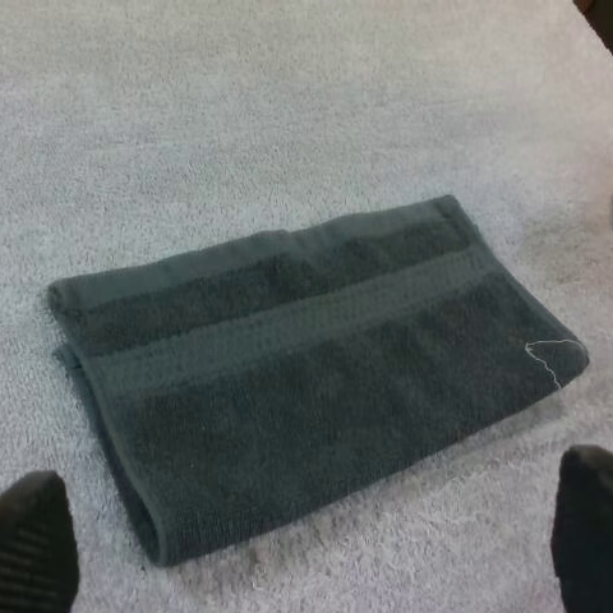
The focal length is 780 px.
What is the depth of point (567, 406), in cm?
46.8
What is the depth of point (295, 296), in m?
0.422
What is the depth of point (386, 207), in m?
0.492
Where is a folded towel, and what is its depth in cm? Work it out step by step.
Pixel: (310, 370)
Opposite edges: (281, 231), (375, 481)
Apparent span = sqrt((375 - 281)^2 + (481 - 231)^2) = 267 px
Physical span: about 14.6 cm
Depth = focal length * physical span / apparent span = 780 * 14.6 / 267 = 42.7 cm
